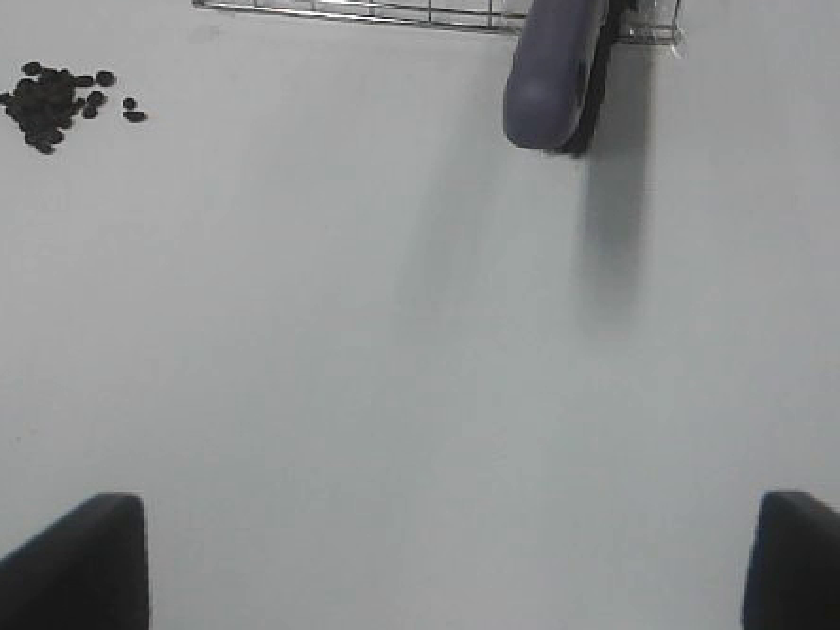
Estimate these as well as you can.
lateral correction for the brush handle at [570, 25] - Right
remaining stroke from fingertips to the brush handle at [570, 25] - 10.6 inches
the brush handle at [570, 25] up/down offset (gripper frame) - 1.8 inches up
